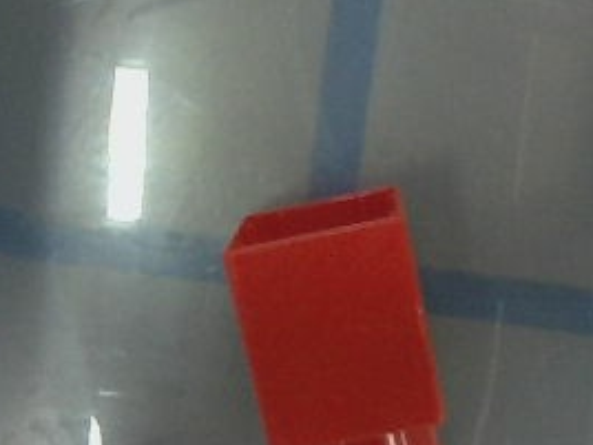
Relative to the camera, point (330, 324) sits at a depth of 172 millimeters.
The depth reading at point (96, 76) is 205 millimeters.
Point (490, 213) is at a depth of 205 millimeters.
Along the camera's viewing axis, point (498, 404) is 212 millimeters out.
